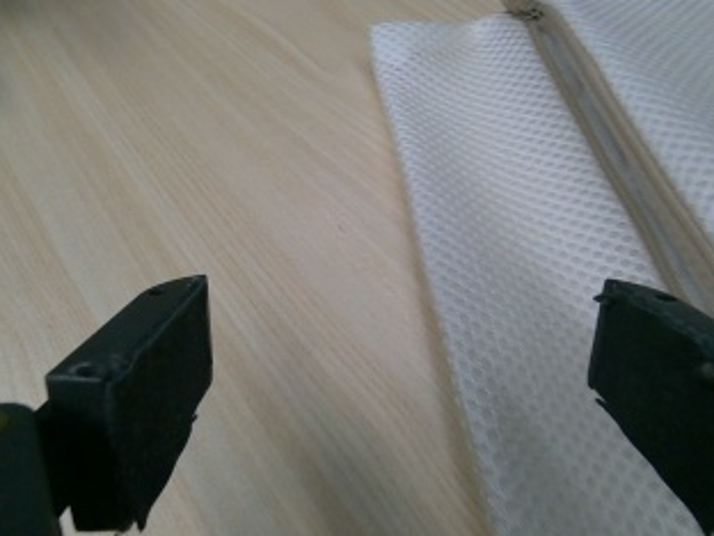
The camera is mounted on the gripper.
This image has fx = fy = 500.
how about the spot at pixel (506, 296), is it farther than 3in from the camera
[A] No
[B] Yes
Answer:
B
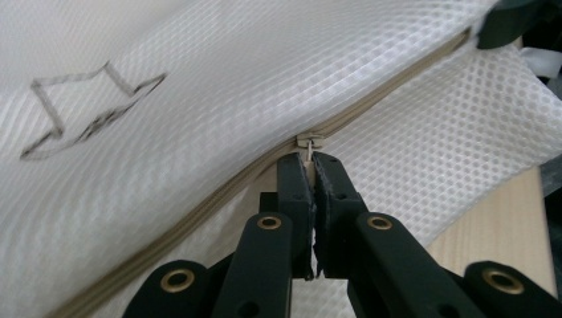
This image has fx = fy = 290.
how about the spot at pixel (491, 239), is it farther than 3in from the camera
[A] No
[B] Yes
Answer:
B
